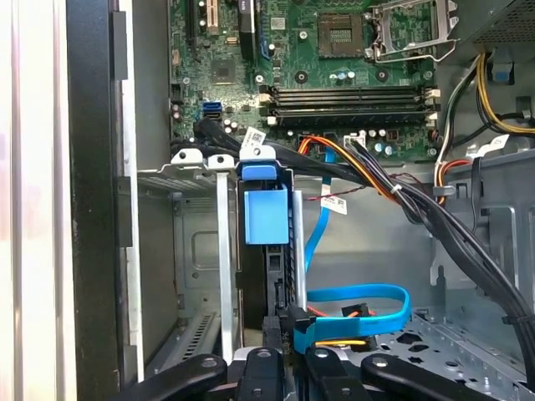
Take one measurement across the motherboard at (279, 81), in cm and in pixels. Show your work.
Physical size ≈ 24.4 cm
Edges: (171, 81), (434, 81)
Size in pixels = 434 - 171 = 263 px
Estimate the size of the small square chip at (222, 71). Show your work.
Physical size ≈ 2.2 cm
Edges: (211, 71), (235, 71)
Size in pixels = 235 - 211 = 24 px
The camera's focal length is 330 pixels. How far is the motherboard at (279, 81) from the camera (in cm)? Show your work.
Distance from the camera = focal length * physical size / size in pixels = 330 * 24.4 / 263 = 30.6 cm
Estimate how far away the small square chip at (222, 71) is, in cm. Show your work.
Distance from the camera = focal length * physical size / size in pixels = 330 * 2.2 / 24 = 30.3 cm
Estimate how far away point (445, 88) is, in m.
0.32
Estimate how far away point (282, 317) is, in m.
0.16
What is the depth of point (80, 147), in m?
0.14
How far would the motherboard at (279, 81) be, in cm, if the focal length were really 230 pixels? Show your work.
Distance from the camera = focal length * physical size / size in pixels = 230 * 24.4 / 263 = 21.3 cm
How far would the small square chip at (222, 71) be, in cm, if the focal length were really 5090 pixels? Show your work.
Distance from the camera = focal length * physical size / size in pixels = 5090 * 2.2 / 24 = 466.6 cm
